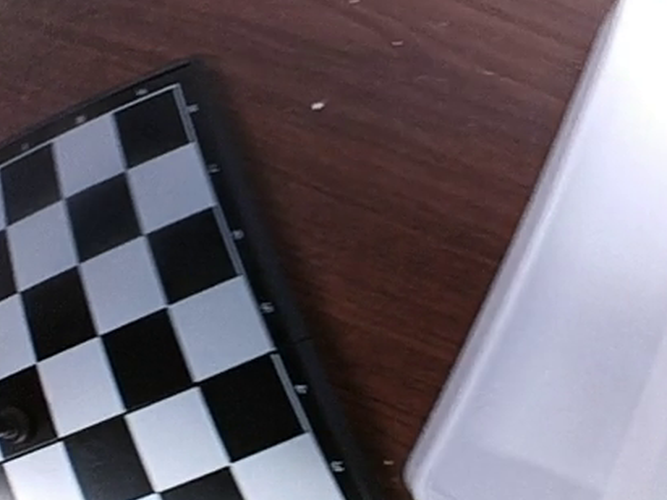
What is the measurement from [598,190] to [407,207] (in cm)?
9.1

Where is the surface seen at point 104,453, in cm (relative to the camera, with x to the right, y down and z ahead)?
(-9.0, 7.8, 19.2)

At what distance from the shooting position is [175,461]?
0.626 feet

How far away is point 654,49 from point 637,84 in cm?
3.2

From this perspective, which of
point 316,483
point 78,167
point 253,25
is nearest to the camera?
point 316,483

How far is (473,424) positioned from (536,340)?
44 millimetres

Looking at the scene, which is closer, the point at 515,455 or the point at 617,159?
the point at 515,455

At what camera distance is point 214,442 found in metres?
0.19

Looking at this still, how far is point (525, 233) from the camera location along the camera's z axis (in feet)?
0.67

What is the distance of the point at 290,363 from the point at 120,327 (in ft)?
0.23

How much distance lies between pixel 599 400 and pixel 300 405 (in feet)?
0.41

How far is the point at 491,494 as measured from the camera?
19.7 cm

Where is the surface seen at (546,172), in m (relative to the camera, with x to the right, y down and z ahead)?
(0.092, -0.034, 0.223)

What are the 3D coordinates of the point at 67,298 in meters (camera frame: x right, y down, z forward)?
(-0.110, 0.020, 0.209)

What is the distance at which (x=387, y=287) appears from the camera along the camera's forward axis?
0.23 m

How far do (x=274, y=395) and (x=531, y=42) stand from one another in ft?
0.70

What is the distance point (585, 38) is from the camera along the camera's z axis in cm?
26.3

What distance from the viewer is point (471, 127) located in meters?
0.25

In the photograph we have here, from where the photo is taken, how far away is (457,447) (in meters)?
0.20

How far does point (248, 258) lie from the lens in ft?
0.70

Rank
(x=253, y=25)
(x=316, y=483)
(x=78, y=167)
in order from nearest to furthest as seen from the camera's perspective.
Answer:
(x=316, y=483) < (x=78, y=167) < (x=253, y=25)

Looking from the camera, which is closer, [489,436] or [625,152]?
[489,436]
